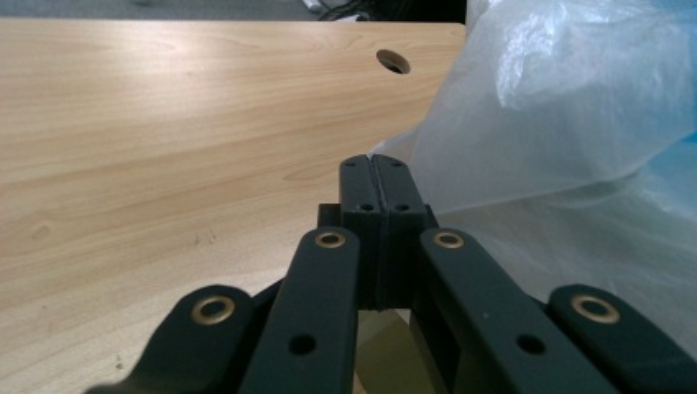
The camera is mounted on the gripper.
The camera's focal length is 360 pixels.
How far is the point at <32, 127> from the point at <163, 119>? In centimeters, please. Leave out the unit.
8.0
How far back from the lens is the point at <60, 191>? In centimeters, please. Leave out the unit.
22.0
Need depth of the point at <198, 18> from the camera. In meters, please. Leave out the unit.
1.374
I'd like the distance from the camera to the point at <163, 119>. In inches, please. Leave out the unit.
11.0
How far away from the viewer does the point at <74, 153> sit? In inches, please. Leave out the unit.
9.3
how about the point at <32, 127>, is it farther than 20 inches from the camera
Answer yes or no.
No.
